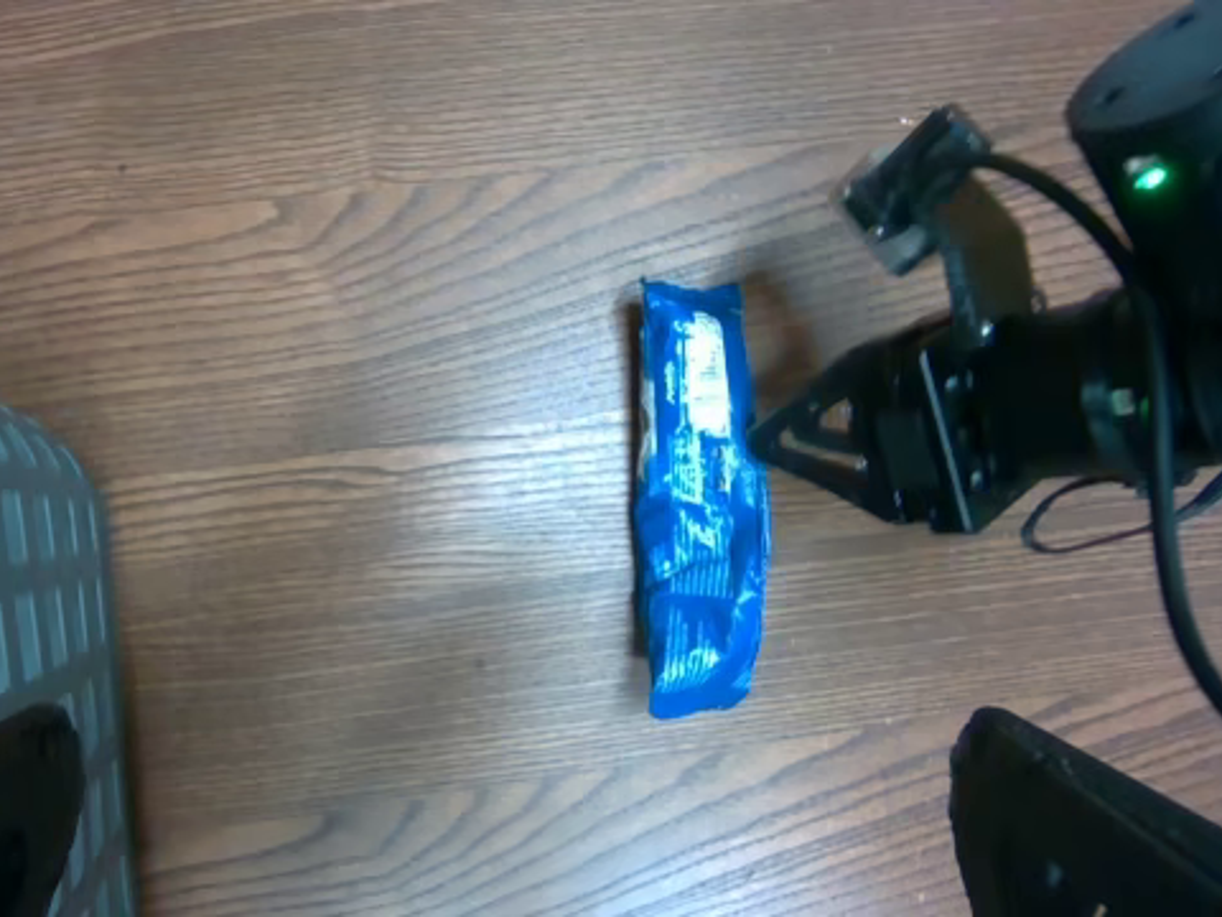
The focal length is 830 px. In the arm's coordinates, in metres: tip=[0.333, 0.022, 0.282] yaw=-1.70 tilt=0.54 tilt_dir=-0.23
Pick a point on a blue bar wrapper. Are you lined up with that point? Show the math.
Blue bar wrapper: at (701, 508)
Where the gripper would land: (463, 584)
Error right in the image: about 0.102 m
Error up in the image: about 0.035 m
Image right, in the arm's axes = (cos(yaw), sin(yaw)) = (cos(-1.70), sin(-1.70)) = (-0.129, -0.992)
Image up, in the arm's axes = (-sin(yaw), cos(yaw)) = (0.992, -0.129)
Move = error right * image right + error up * image up = 0.102 * (-0.129, -0.992) + 0.035 * (0.992, -0.129) = (0.022, -0.106) m
Target = tip + move = (0.333, 0.022) + (0.022, -0.106) = (0.355, -0.084) m
Distance to move = sqrt(0.022^2 + (-0.106)^2) = 0.108 m
Lined up (within 0.02 m)? 0.108 >= 0.02, so no
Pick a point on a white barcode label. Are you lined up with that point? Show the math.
White barcode label: at (709, 406)
Where the gripper would land: (463, 584)
Error right in the image: about 0.106 m
Error up in the image: about 0.081 m
Image right, in the arm's axes = (cos(yaw), sin(yaw)) = (cos(-1.70), sin(-1.70)) = (-0.129, -0.992)
Image up, in the arm's axes = (-sin(yaw), cos(yaw)) = (0.992, -0.129)
Move = error right * image right + error up * image up = 0.106 * (-0.129, -0.992) + 0.081 * (0.992, -0.129) = (0.067, -0.116) m
Target = tip + move = (0.333, 0.022) + (0.067, -0.116) = (0.400, -0.094) m
Distance to move = sqrt(0.067^2 + (-0.116)^2) = 0.134 m
Lined up (within 0.02 m)? 0.134 >= 0.02, so no
